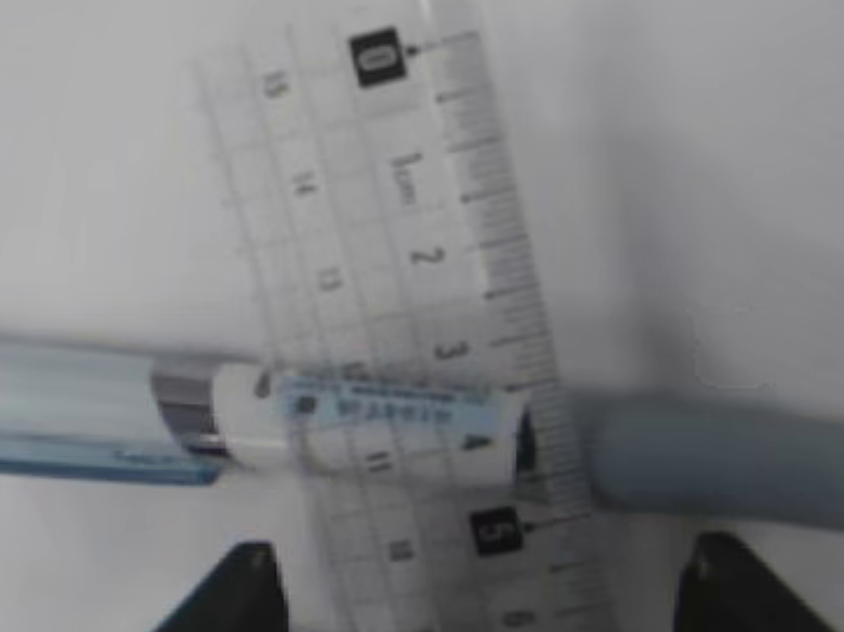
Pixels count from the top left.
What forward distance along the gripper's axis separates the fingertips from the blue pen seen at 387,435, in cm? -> approximately 0.5 cm
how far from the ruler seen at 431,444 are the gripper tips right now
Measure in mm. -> approximately 15 mm
